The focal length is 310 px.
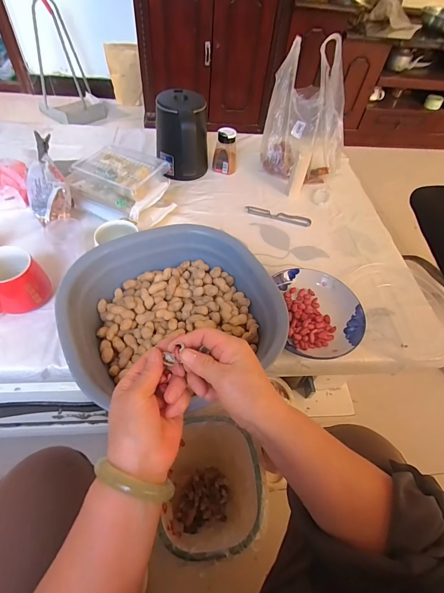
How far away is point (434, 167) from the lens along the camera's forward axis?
137.7 centimetres

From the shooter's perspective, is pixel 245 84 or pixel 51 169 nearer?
pixel 51 169

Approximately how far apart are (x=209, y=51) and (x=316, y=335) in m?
1.659

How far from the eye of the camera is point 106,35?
1819 millimetres

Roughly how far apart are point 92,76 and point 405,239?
2.128 metres

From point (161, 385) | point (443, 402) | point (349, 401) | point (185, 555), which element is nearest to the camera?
point (161, 385)

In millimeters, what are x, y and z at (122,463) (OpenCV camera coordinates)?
(-84, 140, 262)

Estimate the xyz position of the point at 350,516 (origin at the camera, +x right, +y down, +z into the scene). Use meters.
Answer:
(0.116, 0.199, 0.281)

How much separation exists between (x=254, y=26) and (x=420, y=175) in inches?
41.78

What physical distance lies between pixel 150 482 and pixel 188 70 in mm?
1915

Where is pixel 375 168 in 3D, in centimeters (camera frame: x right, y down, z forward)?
(85.6, -71.3, 173.1)

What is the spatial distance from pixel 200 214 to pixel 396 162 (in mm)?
1371

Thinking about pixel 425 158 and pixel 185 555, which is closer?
pixel 185 555

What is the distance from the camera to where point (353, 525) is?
0.920 feet

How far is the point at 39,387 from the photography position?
24.29 inches

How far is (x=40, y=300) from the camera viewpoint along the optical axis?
20.89 inches

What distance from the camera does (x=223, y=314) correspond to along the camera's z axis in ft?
1.635

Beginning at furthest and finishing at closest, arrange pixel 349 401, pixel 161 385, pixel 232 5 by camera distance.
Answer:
1. pixel 232 5
2. pixel 349 401
3. pixel 161 385

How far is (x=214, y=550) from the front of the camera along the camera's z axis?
550mm

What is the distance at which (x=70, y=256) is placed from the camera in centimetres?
58.0

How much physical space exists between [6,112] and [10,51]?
35.4cm

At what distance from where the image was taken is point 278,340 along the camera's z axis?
0.441 meters

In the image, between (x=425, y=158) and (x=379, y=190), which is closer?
(x=425, y=158)
